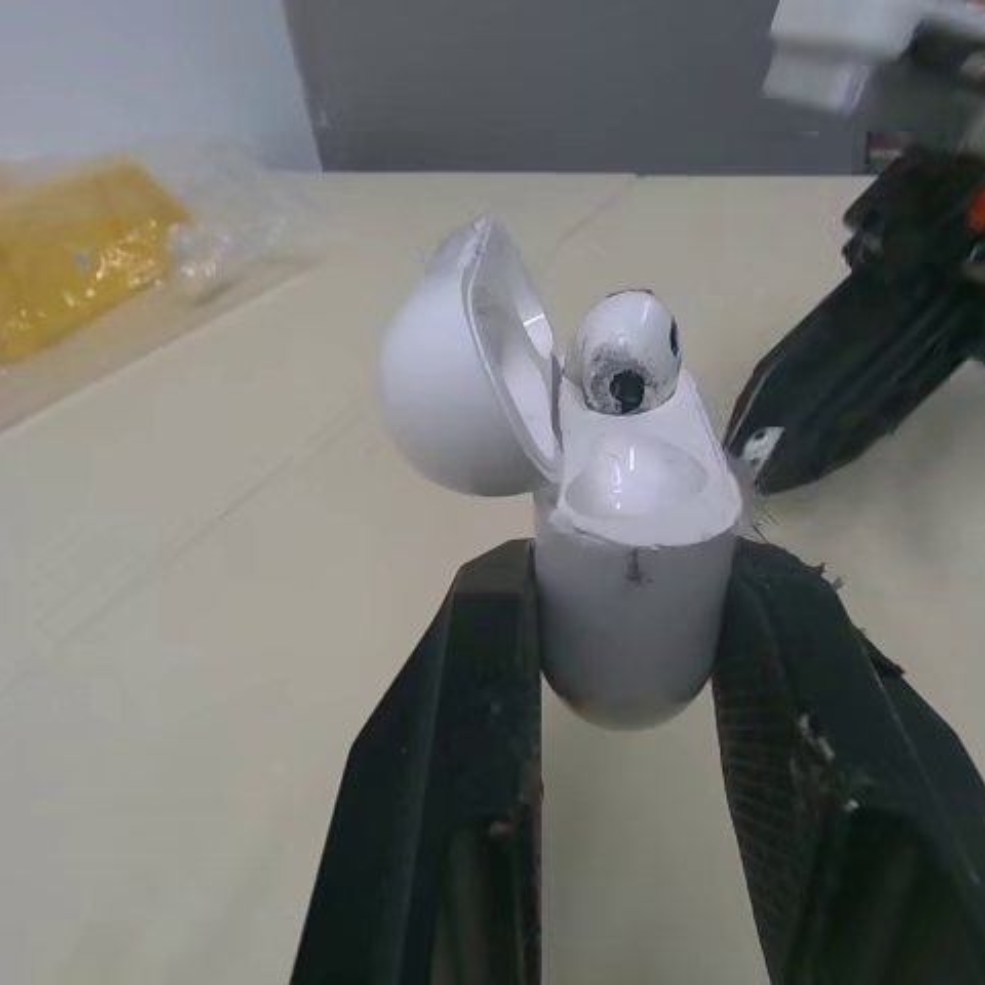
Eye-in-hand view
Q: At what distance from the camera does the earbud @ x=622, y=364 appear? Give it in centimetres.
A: 8.3 cm
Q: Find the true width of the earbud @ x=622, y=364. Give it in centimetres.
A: 1.1 cm
